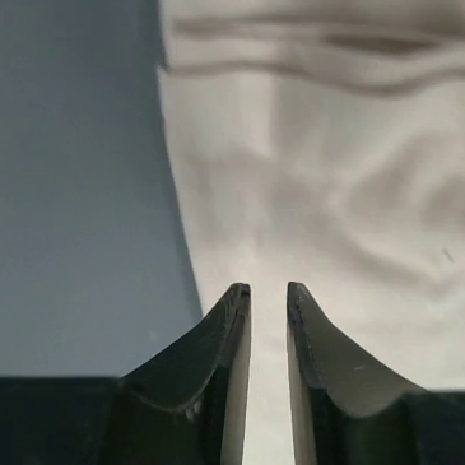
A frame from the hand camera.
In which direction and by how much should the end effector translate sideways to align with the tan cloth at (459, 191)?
right 7.1 cm
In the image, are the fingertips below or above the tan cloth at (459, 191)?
below
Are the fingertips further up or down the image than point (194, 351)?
up
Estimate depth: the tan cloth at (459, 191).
18.4 cm
